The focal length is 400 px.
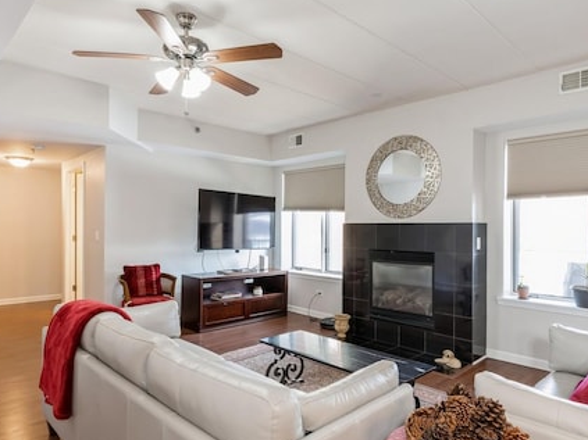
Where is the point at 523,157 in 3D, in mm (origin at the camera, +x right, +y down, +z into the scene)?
(2314, -625, 4078)

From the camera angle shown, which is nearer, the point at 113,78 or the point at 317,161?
the point at 113,78

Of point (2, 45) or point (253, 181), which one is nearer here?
point (2, 45)

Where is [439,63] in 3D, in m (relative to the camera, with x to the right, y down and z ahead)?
(1.25, -1.34, 3.49)

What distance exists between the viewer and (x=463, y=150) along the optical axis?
4146 millimetres

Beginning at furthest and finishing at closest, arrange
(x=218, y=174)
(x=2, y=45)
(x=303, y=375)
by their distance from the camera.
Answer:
(x=218, y=174) > (x=303, y=375) > (x=2, y=45)

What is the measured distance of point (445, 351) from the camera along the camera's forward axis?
392cm

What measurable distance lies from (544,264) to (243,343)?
10.8 ft

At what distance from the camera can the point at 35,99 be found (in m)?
3.61

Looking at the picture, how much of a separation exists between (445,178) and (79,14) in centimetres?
355

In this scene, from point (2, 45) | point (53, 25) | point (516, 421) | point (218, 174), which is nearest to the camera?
point (516, 421)

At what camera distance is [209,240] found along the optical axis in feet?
18.1

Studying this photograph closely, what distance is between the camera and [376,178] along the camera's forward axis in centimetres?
488

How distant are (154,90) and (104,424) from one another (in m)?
2.45

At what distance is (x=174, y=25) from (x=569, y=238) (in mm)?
3961

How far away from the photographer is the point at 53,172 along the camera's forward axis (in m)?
7.13

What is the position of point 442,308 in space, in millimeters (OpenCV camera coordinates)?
(1563, 941, 4182)

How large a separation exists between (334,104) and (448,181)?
1539mm

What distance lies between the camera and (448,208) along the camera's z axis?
4268mm

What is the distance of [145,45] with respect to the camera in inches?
122

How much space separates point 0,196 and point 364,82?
626 centimetres

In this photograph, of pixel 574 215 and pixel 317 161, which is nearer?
pixel 574 215

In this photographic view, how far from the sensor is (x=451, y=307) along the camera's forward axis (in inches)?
162
